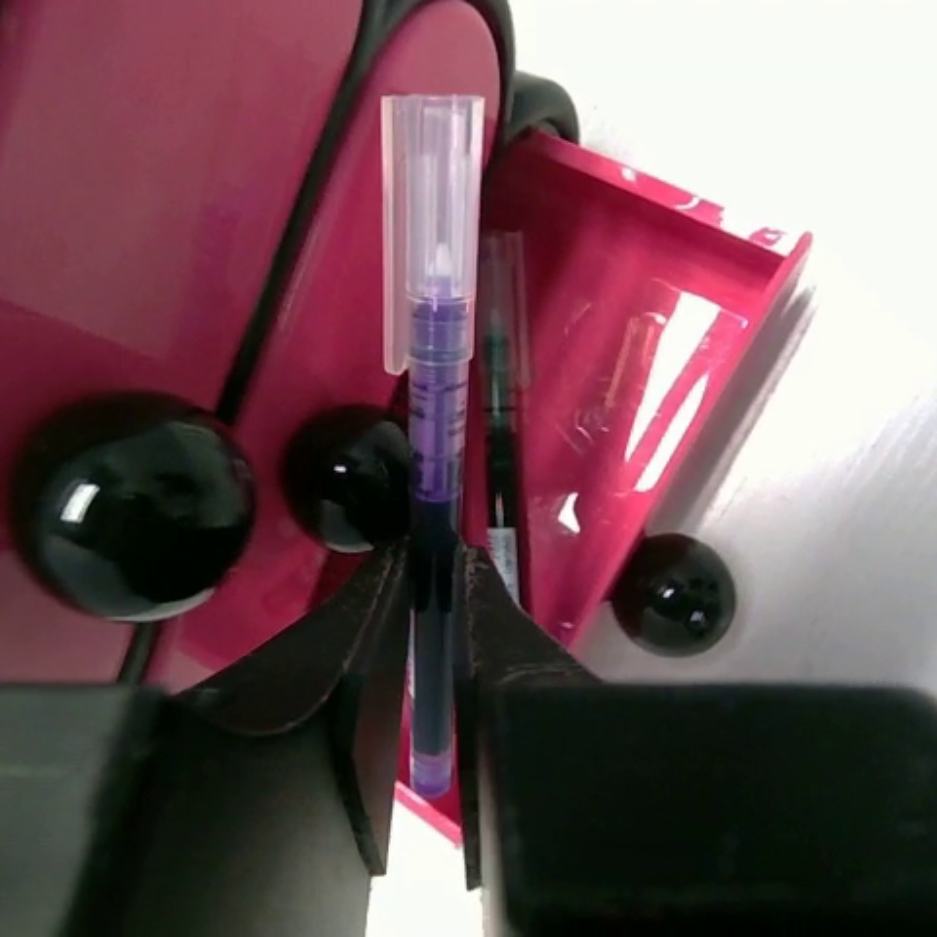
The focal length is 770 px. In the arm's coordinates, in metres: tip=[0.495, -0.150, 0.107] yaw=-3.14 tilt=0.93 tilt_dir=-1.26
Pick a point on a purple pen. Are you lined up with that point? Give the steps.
Purple pen: at (432, 135)
Going straight down, the gripper lands at: (547, 530)
Offset right in the image ≈ 0.014 m (measured parallel to the ground, though from here the point appears left of the landing spot)
Offset up in the image ≈ 0.068 m
Image right, in the arm's axes = (cos(yaw), sin(yaw)) = (cos(-3.14), sin(-3.14)) = (-1.000, -0.002)
Image up, in the arm's axes = (-sin(yaw), cos(yaw)) = (0.002, -1.000)
Move = offset right × image right + offset up × image up = 0.014 × (-1.000, -0.002) + 0.068 × (0.002, -1.000) = (-0.014, -0.068) m
New position = tip + move = (0.495, -0.150) + (-0.014, -0.068) = (0.481, -0.218) m
Length of the move = √((-0.014)² + (-0.068)²) = 0.069 m
Lined up (within 0.02 m)? 0.069 ≥ 0.02, so no
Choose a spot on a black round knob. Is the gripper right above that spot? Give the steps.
Black round knob: at (133, 483)
Going straight down, the gripper lands at: (547, 530)
Offset right in the image ≈ -0.011 m
Offset up in the image ≈ 0.017 m
Image right, in the arm's axes = (cos(yaw), sin(yaw)) = (cos(-3.14), sin(-3.14)) = (-1.000, -0.002)
Image up, in the arm's axes = (-sin(yaw), cos(yaw)) = (0.002, -1.000)
Move = offset right × image right + offset up × image up = -0.011 × (-1.000, -0.002) + 0.017 × (0.002, -1.000) = (0.011, -0.017) m
New position = tip + move = (0.495, -0.150) + (0.011, -0.017) = (0.506, -0.167) m
Length of the move = √(0.011² + (-0.017)²) = 0.02025 m
Lined up (within 0.02 m)? 0.02025 ≥ 0.02, so no
